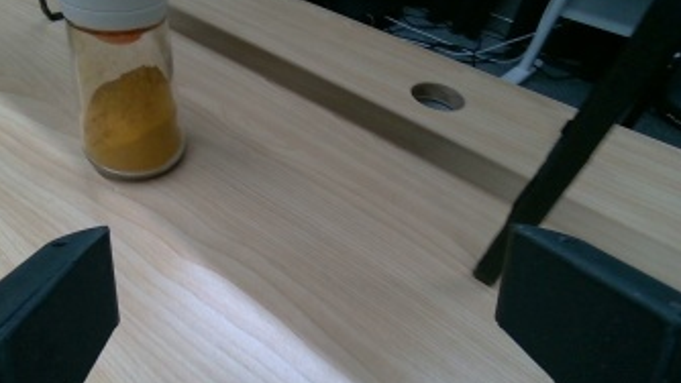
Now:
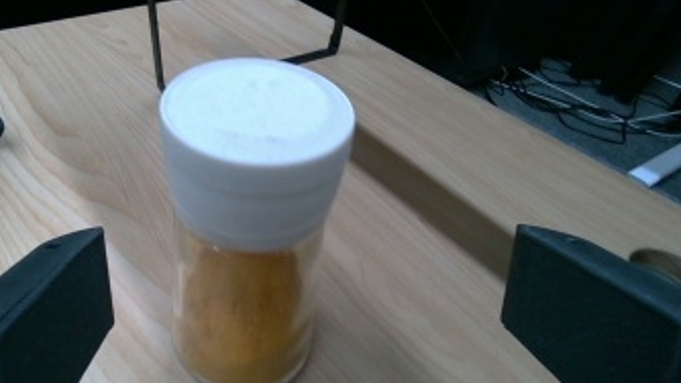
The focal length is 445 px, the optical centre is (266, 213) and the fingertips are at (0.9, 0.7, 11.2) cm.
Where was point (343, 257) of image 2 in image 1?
[208, 104]
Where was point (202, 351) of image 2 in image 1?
[105, 143]
